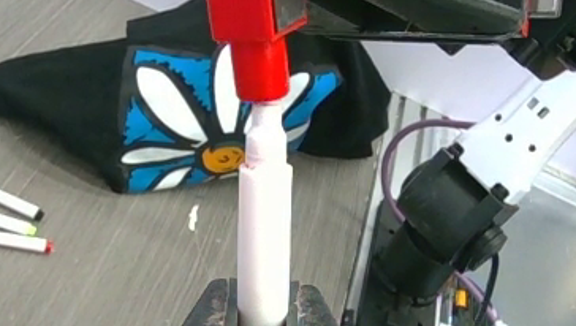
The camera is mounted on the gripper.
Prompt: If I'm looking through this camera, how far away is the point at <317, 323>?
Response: 11.3 cm

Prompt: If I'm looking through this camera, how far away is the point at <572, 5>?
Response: 28.1 cm

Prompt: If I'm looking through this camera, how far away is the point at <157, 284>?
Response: 53.2 cm

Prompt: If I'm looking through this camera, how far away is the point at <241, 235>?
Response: 11.7 cm

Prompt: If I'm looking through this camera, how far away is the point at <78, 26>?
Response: 73.4 cm

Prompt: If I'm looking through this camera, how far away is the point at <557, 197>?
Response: 85.0 cm

